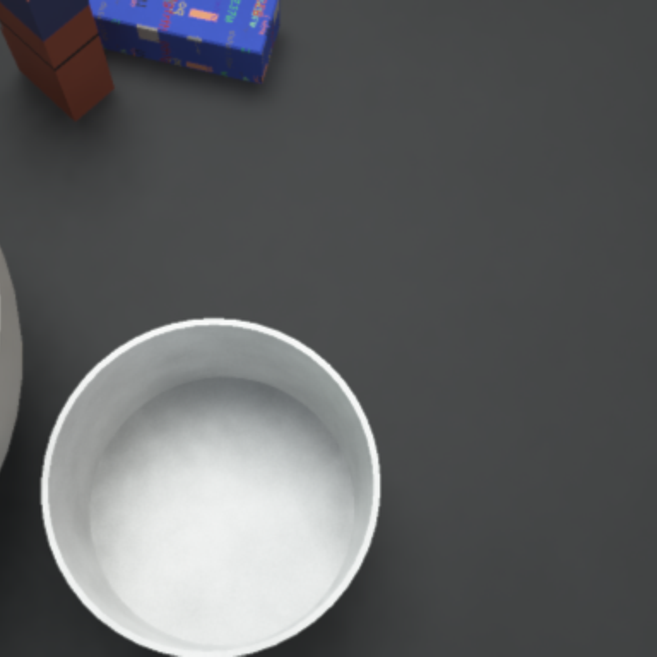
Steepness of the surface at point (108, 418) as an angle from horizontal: 89 deg
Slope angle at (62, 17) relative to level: 90 deg
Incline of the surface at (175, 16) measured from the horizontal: 0 deg
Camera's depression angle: 72 deg
